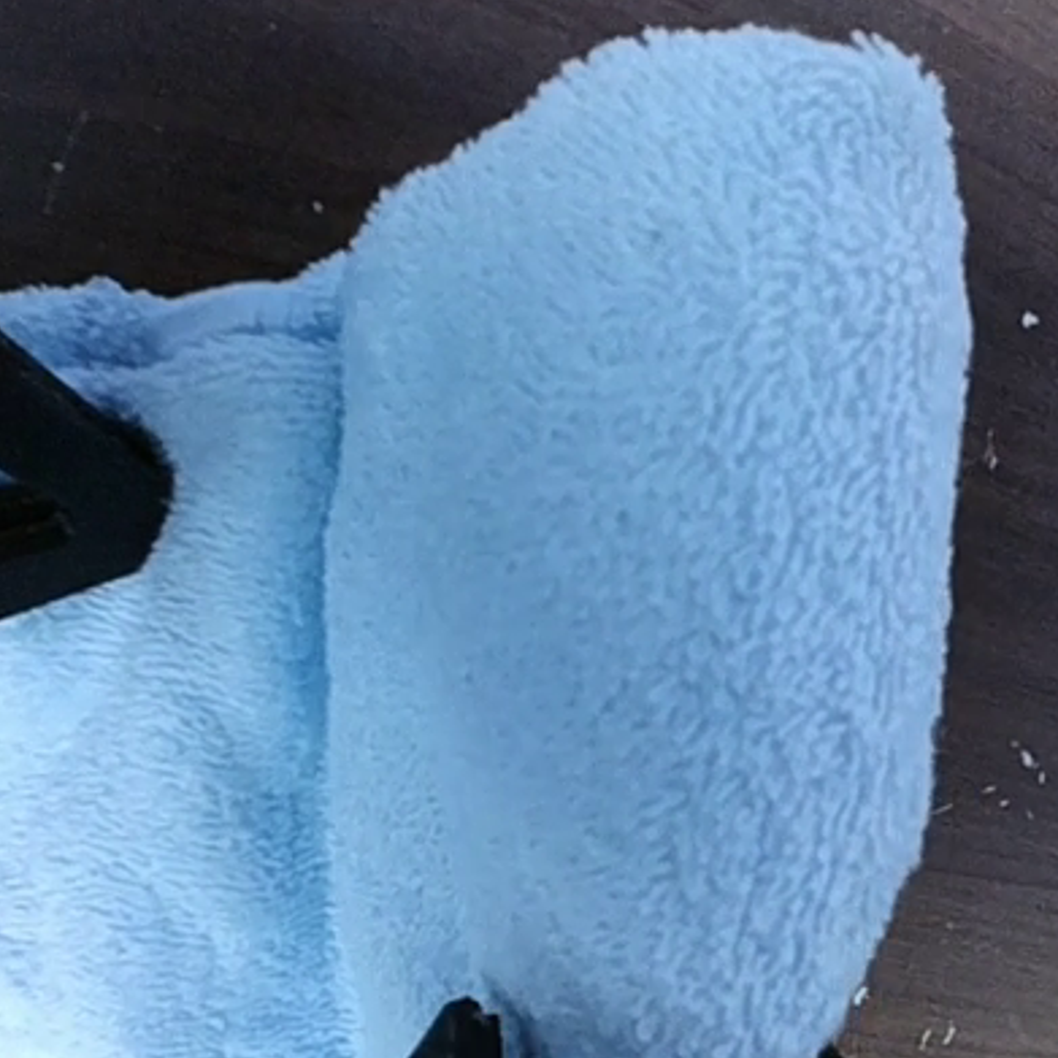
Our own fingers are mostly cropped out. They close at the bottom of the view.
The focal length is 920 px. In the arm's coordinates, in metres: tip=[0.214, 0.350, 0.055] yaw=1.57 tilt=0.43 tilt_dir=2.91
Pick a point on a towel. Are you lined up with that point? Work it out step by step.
Towel: pixel (515, 677)
Spot straight below the gripper: (623, 1040)
Error right in the image ~ -0.010 m
Error up in the image ~ 0.042 m
Image right, in the arm's axes = (cos(yaw), sin(yaw)) = (cos(1.57), sin(1.57)) = (0.001, 1.000)
Image up, in the arm's axes = (-sin(yaw), cos(yaw)) = (-1.000, 0.001)
Move = error right * image right + error up * image up = -0.010 * (0.001, 1.000) + 0.042 * (-1.000, 0.001) = (-0.042, -0.010) m
Target = tip + move = (0.214, 0.350) + (-0.042, -0.010) = (0.172, 0.340) m
Distance to move = sqrt((-0.042)**2 + (-0.010)**2) = 0.043 m
Lined up (within 0.02 m)? 0.043 >= 0.02, so no
